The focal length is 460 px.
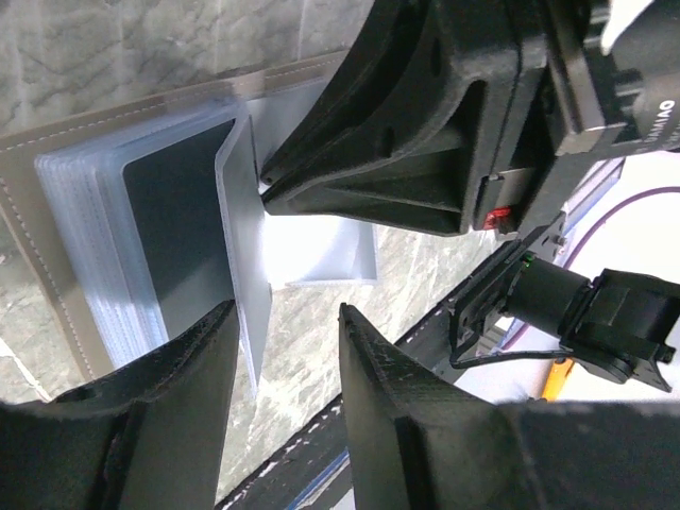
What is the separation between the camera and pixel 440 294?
1.237ft

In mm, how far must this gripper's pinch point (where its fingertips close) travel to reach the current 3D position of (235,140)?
59

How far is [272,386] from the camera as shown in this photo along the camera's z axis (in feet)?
0.86

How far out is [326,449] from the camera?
34.0 cm

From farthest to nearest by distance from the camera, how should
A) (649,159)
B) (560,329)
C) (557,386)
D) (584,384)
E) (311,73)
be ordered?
(584,384) → (557,386) → (649,159) → (560,329) → (311,73)

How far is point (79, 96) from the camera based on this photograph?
0.14 meters

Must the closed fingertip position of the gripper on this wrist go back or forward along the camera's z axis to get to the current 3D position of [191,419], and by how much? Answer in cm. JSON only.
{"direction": "back", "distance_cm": 6.4}

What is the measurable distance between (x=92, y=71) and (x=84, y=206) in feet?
0.14

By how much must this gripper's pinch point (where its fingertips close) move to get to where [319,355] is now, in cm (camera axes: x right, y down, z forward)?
(0.4, 4.4, 13.7)

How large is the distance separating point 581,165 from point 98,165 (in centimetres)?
12.5

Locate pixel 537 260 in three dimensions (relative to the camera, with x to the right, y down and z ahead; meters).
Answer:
(0.187, 0.006, 0.451)

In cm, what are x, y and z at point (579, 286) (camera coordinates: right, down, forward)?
(21.1, 2.8, 41.9)

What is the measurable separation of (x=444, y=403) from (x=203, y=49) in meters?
0.14

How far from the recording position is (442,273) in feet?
1.20

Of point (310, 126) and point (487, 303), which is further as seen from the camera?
point (487, 303)

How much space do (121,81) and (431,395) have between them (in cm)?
13.3

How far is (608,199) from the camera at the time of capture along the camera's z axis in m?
0.63

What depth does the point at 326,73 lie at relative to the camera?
0.647ft

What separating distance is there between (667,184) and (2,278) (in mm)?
704

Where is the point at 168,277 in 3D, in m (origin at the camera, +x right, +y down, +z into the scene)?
(-0.058, 0.008, 0.150)

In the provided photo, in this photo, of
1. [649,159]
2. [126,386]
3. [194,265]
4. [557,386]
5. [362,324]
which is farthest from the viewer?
[557,386]

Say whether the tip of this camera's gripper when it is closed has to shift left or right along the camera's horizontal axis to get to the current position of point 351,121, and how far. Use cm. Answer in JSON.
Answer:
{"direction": "right", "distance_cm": 2.0}

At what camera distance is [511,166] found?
0.13 metres

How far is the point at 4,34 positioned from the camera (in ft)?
0.38

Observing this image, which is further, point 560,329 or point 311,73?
point 560,329

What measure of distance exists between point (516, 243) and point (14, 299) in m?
0.42

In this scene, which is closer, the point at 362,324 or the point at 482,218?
the point at 362,324
